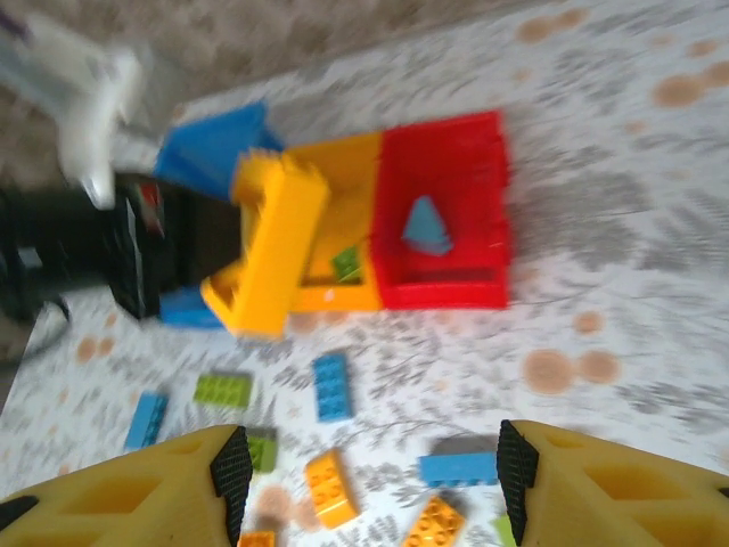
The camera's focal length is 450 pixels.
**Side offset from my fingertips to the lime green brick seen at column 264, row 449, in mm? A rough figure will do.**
102 millimetres left

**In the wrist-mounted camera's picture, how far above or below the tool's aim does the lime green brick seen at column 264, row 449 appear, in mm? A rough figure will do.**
274 millimetres down

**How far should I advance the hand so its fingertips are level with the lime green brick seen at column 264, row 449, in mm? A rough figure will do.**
about 257 millimetres

